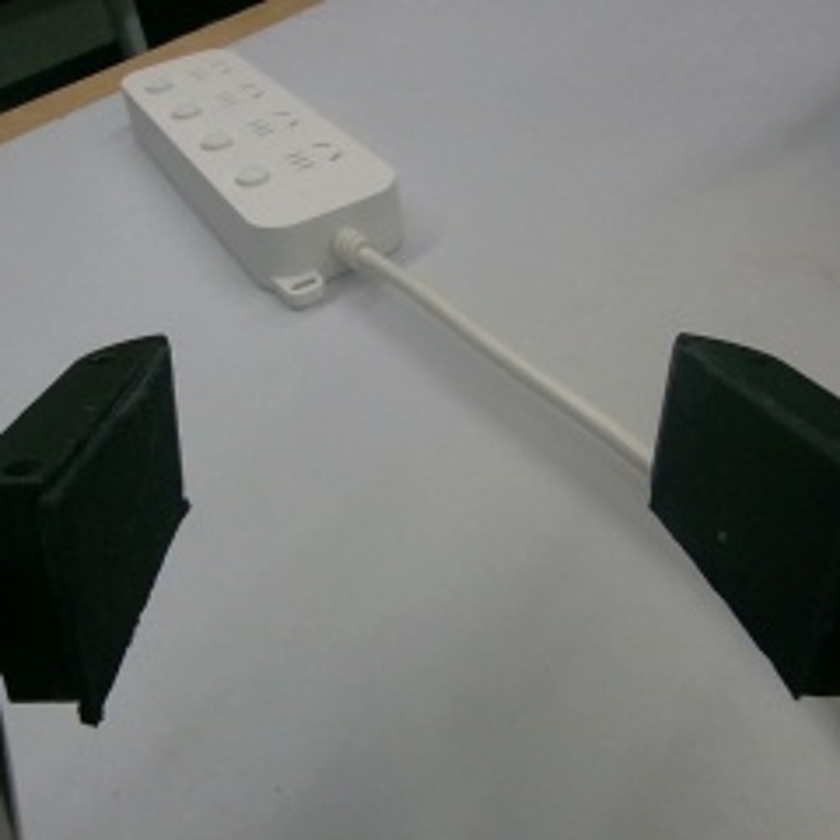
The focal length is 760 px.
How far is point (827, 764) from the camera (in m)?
0.17
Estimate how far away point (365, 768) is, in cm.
17.6
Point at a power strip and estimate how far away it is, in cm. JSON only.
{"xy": [281, 183], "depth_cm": 31.7}
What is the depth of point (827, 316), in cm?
27.0
